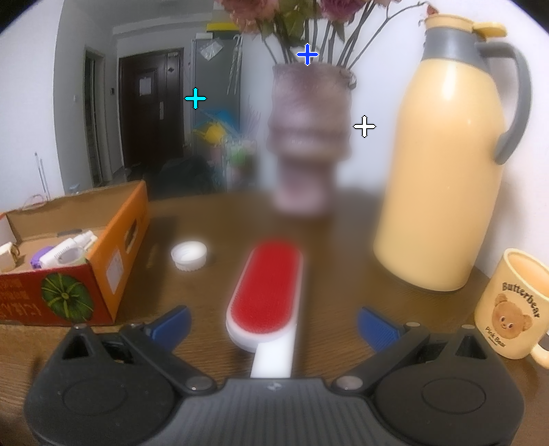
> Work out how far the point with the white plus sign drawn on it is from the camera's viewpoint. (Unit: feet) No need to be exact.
2 feet
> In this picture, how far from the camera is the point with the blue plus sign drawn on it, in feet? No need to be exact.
1 foot
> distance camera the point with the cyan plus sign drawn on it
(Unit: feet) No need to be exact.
8 feet
